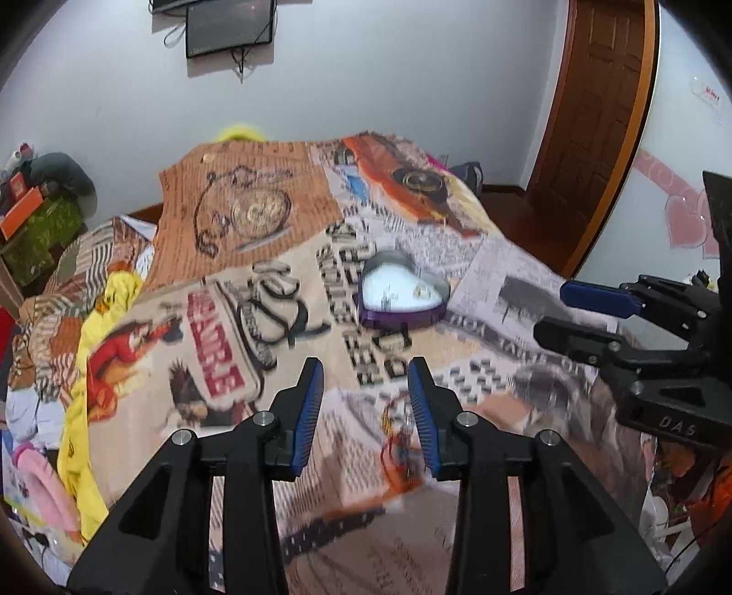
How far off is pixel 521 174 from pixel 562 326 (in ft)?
7.637

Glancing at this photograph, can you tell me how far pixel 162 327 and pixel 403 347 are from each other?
269 mm

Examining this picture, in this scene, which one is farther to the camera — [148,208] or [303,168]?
[148,208]

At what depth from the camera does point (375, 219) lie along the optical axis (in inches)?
19.07

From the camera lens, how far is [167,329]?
0.842ft

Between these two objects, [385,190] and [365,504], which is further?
[385,190]

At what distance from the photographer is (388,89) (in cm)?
117.1

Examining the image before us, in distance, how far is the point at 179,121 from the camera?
0.911 metres

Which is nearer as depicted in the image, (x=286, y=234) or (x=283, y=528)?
(x=283, y=528)

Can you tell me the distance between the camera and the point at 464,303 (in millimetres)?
313

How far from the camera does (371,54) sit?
998 millimetres

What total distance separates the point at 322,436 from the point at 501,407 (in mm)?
154

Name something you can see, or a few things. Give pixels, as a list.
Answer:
- door [590, 115]

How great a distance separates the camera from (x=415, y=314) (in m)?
0.269

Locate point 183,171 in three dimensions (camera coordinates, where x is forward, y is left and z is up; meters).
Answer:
(0.495, 0.416, 0.280)

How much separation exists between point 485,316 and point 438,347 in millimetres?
73

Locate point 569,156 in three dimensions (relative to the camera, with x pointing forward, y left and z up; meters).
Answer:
(1.388, -1.393, 0.954)

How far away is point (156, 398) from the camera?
0.201 m
